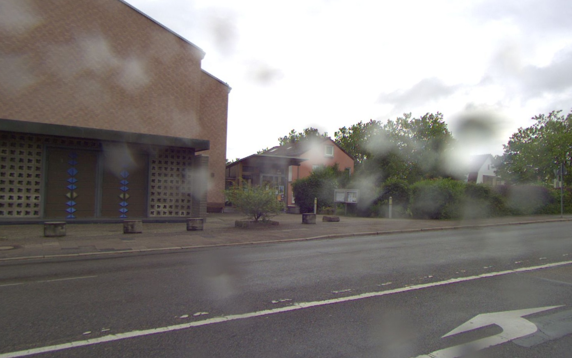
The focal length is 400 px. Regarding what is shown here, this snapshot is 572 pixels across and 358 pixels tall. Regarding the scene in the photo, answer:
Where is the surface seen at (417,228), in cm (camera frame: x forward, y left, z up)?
(1574, -512, -185)

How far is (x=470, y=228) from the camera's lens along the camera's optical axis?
15.0 meters

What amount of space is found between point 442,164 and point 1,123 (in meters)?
42.3

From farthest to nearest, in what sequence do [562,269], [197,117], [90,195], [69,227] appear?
[197,117], [90,195], [69,227], [562,269]

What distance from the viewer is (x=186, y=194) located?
20787 mm

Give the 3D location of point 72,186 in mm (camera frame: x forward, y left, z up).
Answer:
(18037, 9536, -316)

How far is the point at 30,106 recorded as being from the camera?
20177 millimetres

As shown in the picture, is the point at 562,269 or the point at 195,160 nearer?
the point at 562,269

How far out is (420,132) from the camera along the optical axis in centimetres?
6314

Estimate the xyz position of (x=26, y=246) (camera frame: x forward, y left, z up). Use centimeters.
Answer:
(983, 632, -159)

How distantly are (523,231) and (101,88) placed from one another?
68.9 ft

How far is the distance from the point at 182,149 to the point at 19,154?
701 centimetres

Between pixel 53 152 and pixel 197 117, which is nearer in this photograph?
pixel 53 152

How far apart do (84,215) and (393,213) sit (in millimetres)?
15985

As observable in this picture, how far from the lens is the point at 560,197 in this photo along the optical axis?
28275mm

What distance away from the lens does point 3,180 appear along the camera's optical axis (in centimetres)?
1658

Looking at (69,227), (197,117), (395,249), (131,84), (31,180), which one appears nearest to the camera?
(395,249)

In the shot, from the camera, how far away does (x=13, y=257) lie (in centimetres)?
881

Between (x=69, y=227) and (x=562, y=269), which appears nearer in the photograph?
(x=562, y=269)

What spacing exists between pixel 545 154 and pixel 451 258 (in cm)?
4828

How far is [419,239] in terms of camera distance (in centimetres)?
1170

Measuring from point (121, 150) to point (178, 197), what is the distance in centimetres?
349

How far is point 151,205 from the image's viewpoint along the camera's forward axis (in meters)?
19.8
